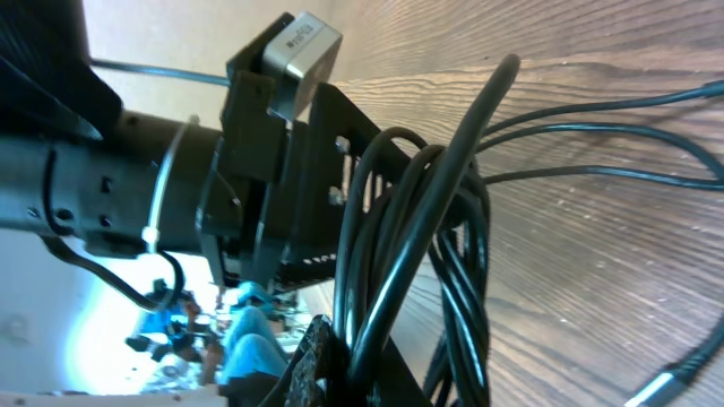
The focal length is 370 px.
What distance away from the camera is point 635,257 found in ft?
0.62

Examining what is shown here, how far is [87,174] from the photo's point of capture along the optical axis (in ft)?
0.42

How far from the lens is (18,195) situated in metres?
0.12

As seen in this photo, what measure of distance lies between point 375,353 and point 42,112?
13.5cm

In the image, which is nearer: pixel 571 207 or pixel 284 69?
pixel 284 69

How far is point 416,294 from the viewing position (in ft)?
1.21

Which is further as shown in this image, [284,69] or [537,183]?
[537,183]

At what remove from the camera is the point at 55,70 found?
4.51 inches

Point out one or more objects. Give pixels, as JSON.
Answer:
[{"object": "cables", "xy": [454, 226]}]

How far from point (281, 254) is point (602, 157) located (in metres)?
0.20

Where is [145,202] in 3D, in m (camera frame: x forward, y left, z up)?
(0.133, 0.078, -0.001)

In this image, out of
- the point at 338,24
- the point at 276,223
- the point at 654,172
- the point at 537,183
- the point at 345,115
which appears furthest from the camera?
the point at 338,24

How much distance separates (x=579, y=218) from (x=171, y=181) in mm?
221

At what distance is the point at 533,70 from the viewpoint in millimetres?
269

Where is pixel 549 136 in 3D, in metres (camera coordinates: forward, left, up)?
(0.249, -0.130, 0.045)

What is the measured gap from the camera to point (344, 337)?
75mm

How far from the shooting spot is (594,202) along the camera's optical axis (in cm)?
21.4

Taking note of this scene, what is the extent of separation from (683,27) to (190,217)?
249mm
